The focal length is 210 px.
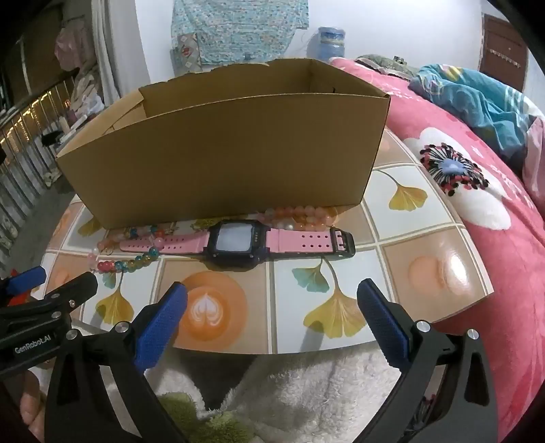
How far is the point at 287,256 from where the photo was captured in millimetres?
173

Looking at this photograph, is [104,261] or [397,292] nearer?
[397,292]

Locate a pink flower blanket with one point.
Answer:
(477,190)

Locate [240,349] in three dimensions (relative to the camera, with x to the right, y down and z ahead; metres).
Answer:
(-0.021, 0.088, 0.129)

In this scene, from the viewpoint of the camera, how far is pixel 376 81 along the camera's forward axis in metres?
0.454

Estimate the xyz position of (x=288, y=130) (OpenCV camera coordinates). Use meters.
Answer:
(0.012, -0.064, 0.130)

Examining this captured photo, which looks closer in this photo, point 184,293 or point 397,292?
point 184,293

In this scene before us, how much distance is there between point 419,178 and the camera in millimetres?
201

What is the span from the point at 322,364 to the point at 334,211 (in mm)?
143

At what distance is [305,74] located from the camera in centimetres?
26.2

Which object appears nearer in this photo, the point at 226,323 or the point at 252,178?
the point at 226,323

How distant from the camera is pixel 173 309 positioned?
91mm

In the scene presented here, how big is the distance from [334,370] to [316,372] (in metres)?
0.016

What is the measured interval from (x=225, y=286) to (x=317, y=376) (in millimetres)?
112

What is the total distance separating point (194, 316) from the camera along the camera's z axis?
0.145 m

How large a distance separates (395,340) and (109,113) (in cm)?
34.3

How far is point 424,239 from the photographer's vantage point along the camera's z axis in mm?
159

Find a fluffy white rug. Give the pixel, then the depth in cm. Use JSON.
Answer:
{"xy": [306, 385], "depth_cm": 14.2}

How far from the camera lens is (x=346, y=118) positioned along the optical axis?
0.404 feet
